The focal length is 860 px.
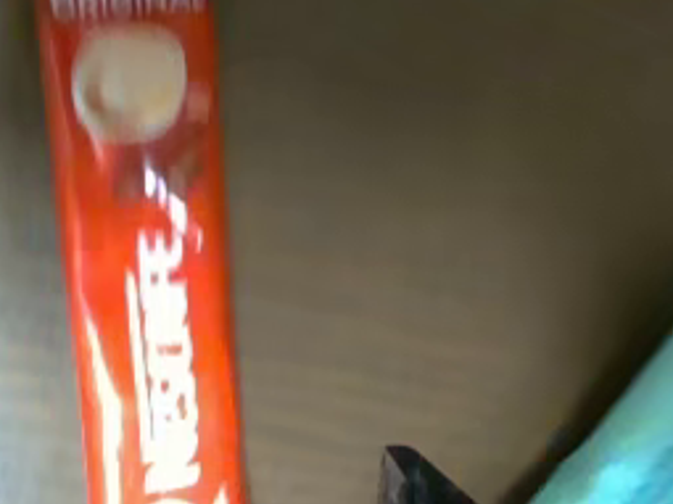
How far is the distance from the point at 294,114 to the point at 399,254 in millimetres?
36

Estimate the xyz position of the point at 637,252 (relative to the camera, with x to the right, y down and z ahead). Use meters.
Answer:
(0.063, 0.000, 0.202)

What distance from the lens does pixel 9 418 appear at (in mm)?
148

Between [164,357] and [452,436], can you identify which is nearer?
[164,357]

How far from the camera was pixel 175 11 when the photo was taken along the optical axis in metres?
0.141

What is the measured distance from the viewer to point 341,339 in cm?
17.4

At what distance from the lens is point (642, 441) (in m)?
0.189

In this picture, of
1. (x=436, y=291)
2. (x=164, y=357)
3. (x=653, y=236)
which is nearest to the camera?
(x=164, y=357)

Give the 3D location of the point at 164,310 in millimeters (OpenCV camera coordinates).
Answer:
(-31, 10, 152)

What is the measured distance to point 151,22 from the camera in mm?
139

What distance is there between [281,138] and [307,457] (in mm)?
65

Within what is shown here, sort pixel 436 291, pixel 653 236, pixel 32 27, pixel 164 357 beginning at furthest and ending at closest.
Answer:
pixel 653 236 → pixel 436 291 → pixel 164 357 → pixel 32 27

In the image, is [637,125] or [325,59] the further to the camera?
[637,125]

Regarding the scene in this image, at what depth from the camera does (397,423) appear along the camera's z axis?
0.608ft

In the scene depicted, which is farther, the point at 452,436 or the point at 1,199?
the point at 452,436

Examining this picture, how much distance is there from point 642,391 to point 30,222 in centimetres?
13.0

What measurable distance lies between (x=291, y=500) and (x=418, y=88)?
86mm

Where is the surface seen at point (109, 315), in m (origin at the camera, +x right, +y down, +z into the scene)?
(-0.040, 0.011, 0.148)

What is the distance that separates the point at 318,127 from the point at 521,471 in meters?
0.093

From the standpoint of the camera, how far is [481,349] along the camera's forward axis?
0.190 m

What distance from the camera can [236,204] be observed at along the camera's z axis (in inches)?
6.19

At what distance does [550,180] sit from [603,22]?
33 mm

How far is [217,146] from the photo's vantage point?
152 mm
